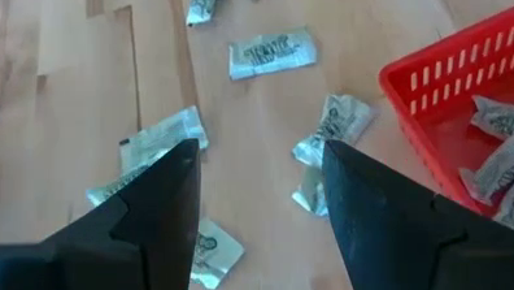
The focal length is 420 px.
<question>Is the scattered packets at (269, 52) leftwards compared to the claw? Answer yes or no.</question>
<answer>no</answer>
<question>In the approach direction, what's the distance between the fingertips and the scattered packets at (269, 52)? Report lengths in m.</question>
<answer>0.187 m</answer>
